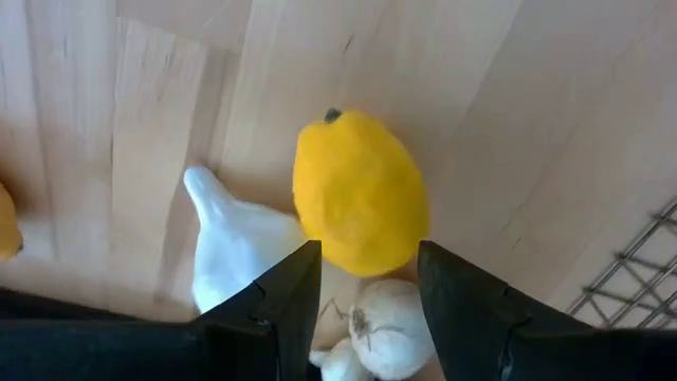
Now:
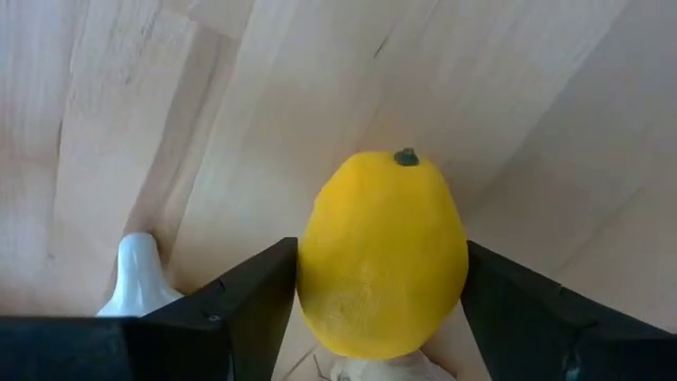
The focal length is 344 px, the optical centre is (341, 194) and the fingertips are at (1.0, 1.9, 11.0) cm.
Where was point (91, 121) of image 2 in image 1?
[134, 132]
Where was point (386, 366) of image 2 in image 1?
[388, 297]
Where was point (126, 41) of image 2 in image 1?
[155, 69]
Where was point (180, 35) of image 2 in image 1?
[195, 56]
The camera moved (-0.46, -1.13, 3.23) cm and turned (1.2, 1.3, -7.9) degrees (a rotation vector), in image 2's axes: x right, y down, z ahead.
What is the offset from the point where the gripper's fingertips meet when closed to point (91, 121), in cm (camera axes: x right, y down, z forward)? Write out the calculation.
Same point in image 1: (134, 132)
Lens distortion: small
With the camera's turn undone = (134, 132) rotated by (-1.2, -1.3, 7.9) degrees = (134, 110)
Disparity in x = 134 - 91 = 43 px
Pixels from centre = 134 - 341 = -207 px
Depth = (focal length * move right - pixels from centre * move ahead) / disparity = (344 * (-0.46) - (-207) * 3.23) / 43 = (-158.24 - (-668.61)) / 43 = 510.37 / 43 = 11.9 cm
Right of the camera ~ -8.8 cm
Down from the camera ~ -2.6 cm
Offset = (right, down, depth) - fingertips = (-8.8, -2.6, 11.9) - (1.0, 1.9, 11.0) = (-9.8, -4.5, 0.9) cm
Would closing now pinch that exact spot? no
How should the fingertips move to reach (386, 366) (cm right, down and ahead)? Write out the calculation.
Same point in image 1: (388, 297)
Lens distortion: small
With the camera's turn undone = (388, 297) rotated by (-1.2, -1.3, 7.9) degrees = (365, 310)
Disparity in y = 310 - 366 = -56 px
Pixels from centre = 310 - 194 = 116 px
Depth = (focal length * move down - pixels from centre * move ahead) / disparity = (344 * (-1.13) - 116 * 3.23) / (-56) = (-388.72 - 374.68) / (-56) = -763.4 / (-56) = 13.6 cm
Right of the camera = (x - centre x) * depth / focal length = (386 - 341) * 13.6 / 344 = 1.8 cm
Down from the camera = (y - centre y) * depth / focal length = (366 - 194) * 13.6 / 344 = 6.8 cm
Offset = (right, down, depth) - fingertips = (1.8, 6.8, 13.6) - (1.0, 1.9, 11.0) = (0.8, 4.9, 2.6) cm
Would closing now pinch that exact spot? no
